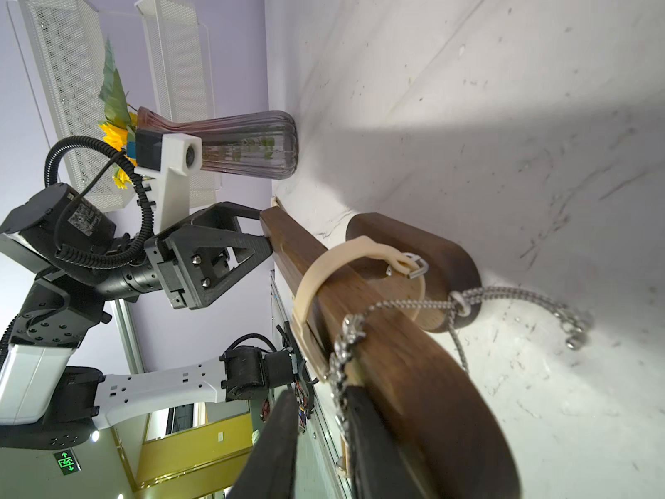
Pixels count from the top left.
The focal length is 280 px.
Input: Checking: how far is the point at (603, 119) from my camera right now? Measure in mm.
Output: about 95 millimeters
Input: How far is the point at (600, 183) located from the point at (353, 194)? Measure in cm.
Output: about 18.7 centimeters
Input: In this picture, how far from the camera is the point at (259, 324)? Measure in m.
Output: about 0.895 meters
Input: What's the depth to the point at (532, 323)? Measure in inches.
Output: about 5.0 inches
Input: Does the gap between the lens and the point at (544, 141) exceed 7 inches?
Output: no
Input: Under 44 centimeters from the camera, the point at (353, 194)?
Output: yes
